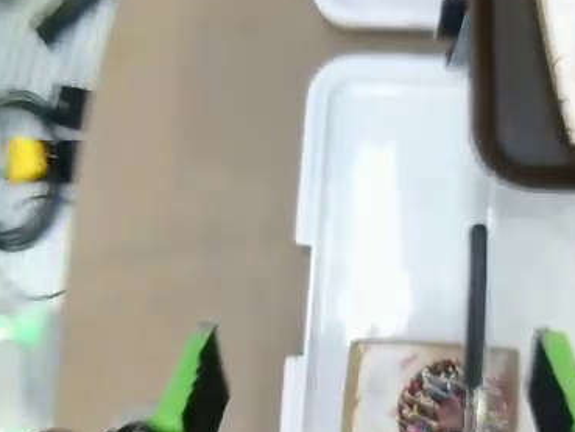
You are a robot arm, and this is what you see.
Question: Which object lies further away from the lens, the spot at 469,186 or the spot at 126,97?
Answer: the spot at 126,97

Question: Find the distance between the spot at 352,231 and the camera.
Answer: 50.4 centimetres

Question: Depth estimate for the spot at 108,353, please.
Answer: 54.1 centimetres

